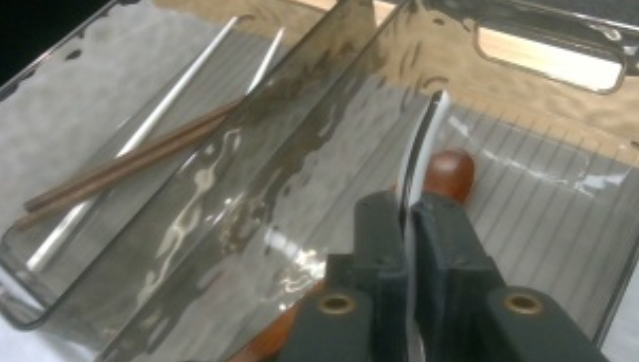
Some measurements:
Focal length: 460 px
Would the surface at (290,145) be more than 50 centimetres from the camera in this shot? No
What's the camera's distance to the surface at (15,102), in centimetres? 30.2
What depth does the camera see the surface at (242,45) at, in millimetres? 387
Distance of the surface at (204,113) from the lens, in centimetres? 35.3
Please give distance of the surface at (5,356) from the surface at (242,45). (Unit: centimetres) 26.7
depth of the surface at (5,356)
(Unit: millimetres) 282
